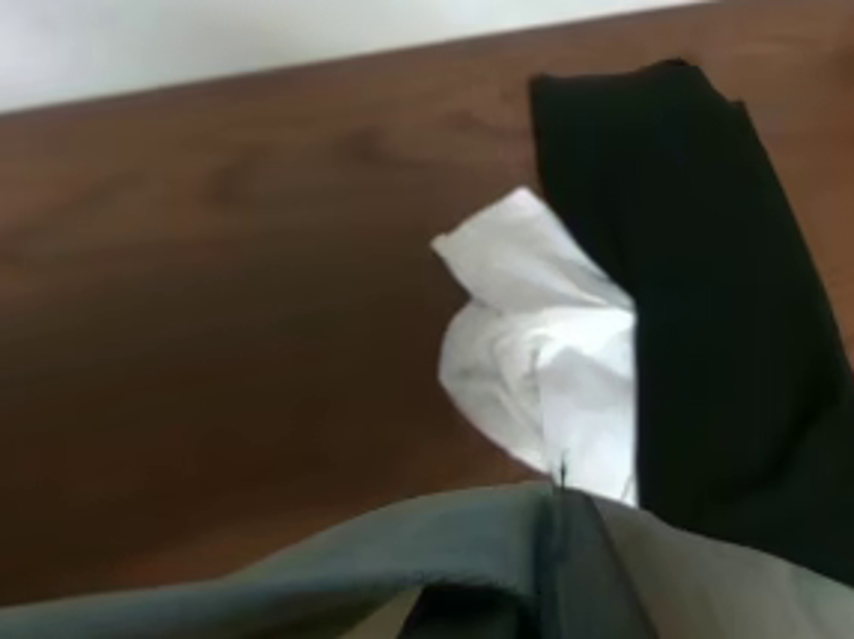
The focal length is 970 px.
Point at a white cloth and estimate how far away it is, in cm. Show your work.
Pixel: (535, 350)
Opposite edges: (443, 346), (631, 346)
Apparent size = 631 - 443 = 188 px
Actual size: about 11.2 cm
Depth = focal length * actual size / apparent size = 970 * 11.2 / 188 = 57.8 cm
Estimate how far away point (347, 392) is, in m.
0.56
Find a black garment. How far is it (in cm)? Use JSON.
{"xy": [768, 473], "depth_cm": 52.3}
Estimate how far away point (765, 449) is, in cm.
53.2
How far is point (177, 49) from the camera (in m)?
0.64
